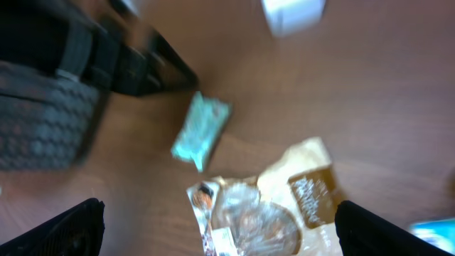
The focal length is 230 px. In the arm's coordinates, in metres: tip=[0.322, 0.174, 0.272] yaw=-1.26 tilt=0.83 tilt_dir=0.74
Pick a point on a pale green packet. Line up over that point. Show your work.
Pale green packet: pixel (209, 112)
Spot straight below the gripper: (301, 204)
Error right in the picture ≈ -0.150 m
Error up in the picture ≈ 0.157 m
Picture right, in the arm's axes = (cos(yaw), sin(yaw)) = (cos(-1.26), sin(-1.26)) = (0.306, -0.952)
Picture up, in the arm's axes = (-sin(yaw), cos(yaw)) = (0.952, 0.306)
Move = error right × picture right + error up × picture up = -0.150 × (0.306, -0.952) + 0.157 × (0.952, 0.306) = (0.104, 0.191) m
Target = tip + move = (0.322, 0.174) + (0.104, 0.191) = (0.426, 0.365) m
Length of the move = √(0.104² + 0.191²) = 0.217 m
Lined up before moving (within 0.02 m)? 0.217 ≥ 0.02, so no
